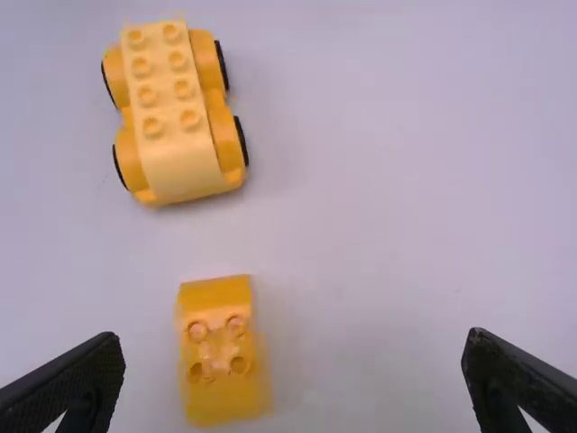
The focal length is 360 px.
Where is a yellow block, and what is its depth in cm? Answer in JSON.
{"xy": [225, 388], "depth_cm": 13.7}
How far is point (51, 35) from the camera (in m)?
0.210
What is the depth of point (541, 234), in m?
0.188
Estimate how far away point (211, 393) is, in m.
0.136
